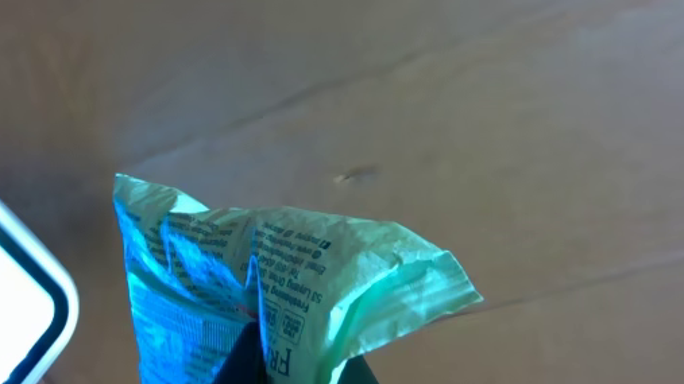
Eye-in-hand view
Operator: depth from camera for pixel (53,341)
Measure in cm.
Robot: 17.7 cm.
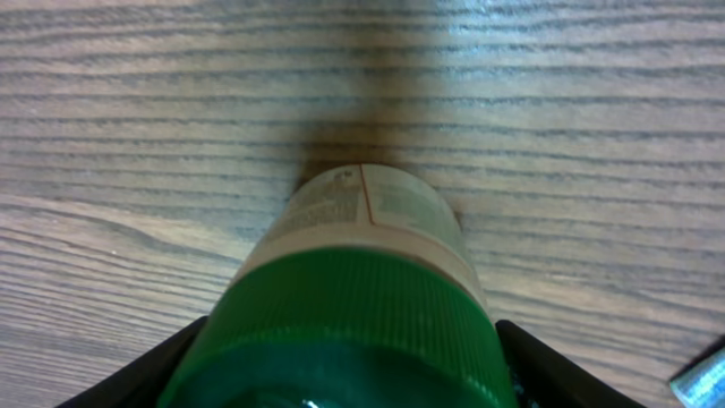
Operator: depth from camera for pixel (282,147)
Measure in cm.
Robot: 12.9 cm.
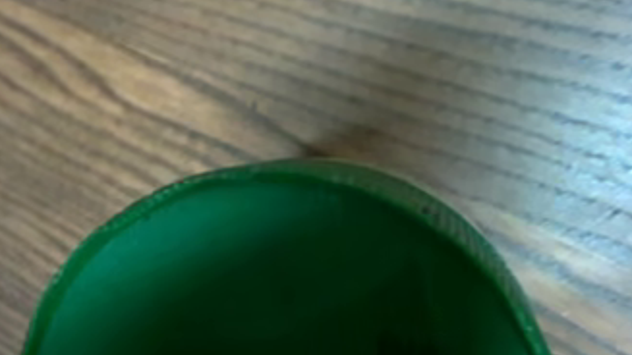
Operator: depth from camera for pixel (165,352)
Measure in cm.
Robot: 7.4 cm.
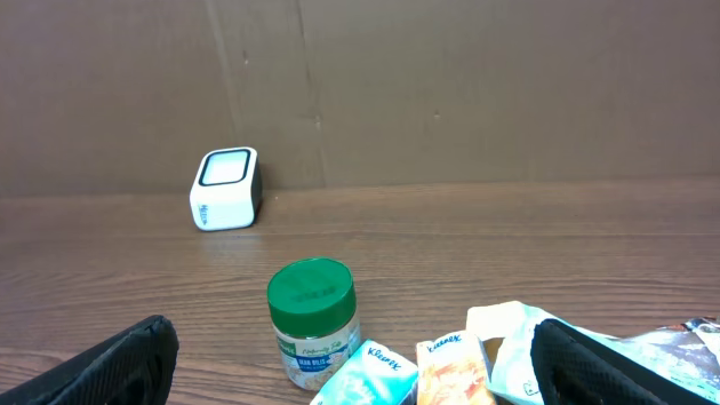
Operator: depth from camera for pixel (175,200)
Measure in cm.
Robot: 66.9 cm.
